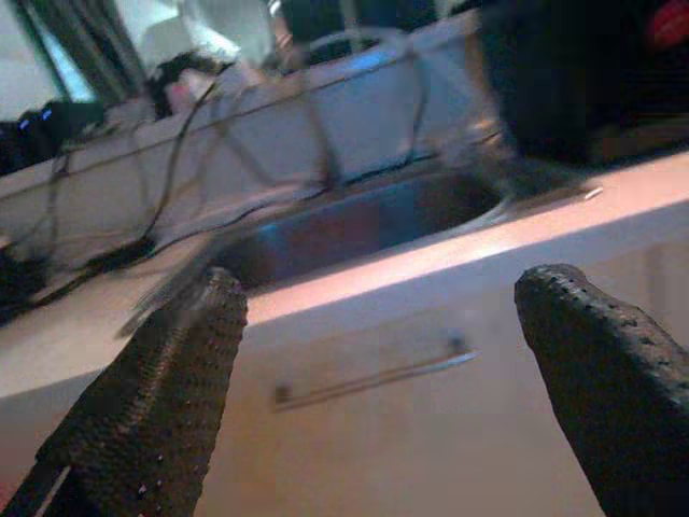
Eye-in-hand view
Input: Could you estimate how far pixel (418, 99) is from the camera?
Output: 77.4 centimeters.
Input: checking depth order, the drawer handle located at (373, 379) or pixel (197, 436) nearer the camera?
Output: Pixel (197, 436).
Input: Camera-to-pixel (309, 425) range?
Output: 37.2 centimeters.
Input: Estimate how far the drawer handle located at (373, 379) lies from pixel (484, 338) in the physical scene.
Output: 9.4 centimeters.
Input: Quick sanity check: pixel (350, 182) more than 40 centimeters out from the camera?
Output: Yep.
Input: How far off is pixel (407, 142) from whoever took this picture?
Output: 80.4 centimeters.
